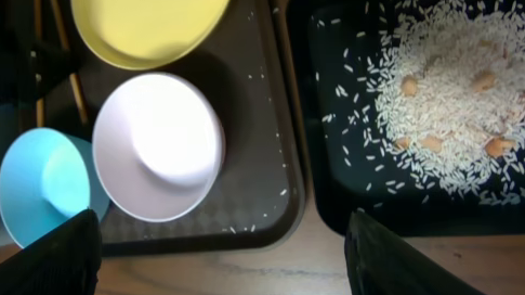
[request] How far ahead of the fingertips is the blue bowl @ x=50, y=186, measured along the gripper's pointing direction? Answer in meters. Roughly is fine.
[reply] 0.24
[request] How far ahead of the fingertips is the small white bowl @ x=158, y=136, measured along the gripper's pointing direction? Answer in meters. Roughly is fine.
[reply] 0.22
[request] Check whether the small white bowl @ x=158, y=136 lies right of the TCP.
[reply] no
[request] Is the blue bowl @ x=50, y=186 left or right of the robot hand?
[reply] left
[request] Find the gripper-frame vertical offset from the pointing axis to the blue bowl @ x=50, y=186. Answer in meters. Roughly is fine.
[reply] 0.16 down
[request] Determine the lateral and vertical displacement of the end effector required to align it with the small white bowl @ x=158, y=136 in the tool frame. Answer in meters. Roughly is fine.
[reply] 0.06 to the left, 0.09 down
